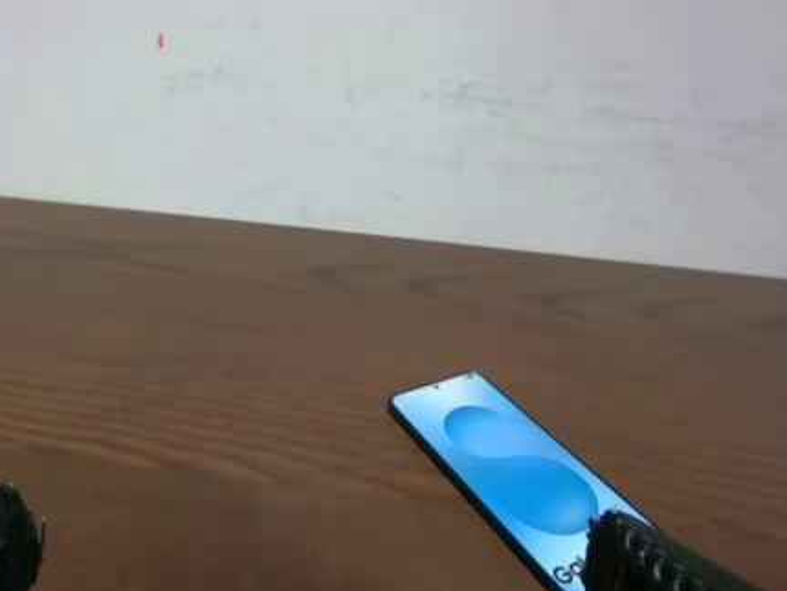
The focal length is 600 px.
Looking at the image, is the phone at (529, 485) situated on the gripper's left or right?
It's right for the phone at (529, 485).
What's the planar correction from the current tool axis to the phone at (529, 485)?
The gripper should go 0.119 m to the right and 0.145 m down.
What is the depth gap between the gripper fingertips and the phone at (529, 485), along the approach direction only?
Approximately 0.182 m.
